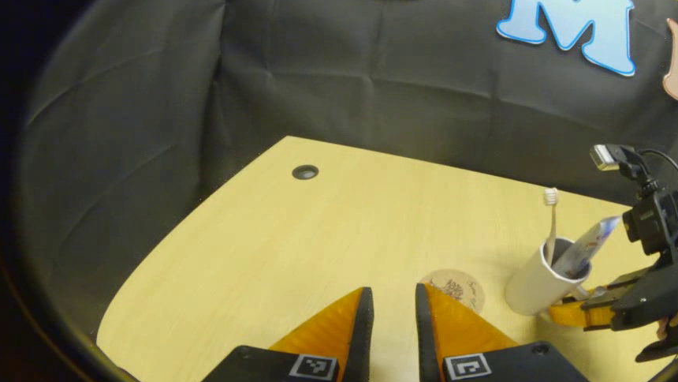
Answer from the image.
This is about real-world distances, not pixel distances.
The vector from the spot at column 441, row 61 to the spot at column 247, row 256 has a length of 65.3 centimetres.
Comparing how far the spot at column 204, row 222 and the spot at column 414, row 146 are from the camera, the farther is the spot at column 414, row 146.
The nearer to the camera, of the spot at column 316, row 351 and the spot at column 389, row 30, is the spot at column 316, row 351.
Checking the spot at column 352, row 228 against the spot at column 441, row 61, the one with less depth is the spot at column 352, row 228.
The vector from the spot at column 316, row 351 to the spot at column 389, row 30 has a length of 72.9 centimetres.
Relative to the camera, the spot at column 247, row 256 sits at a depth of 36.4 centimetres.
The straight-line distance between the spot at column 414, row 146 and the spot at column 204, row 222 is 59.3 centimetres.
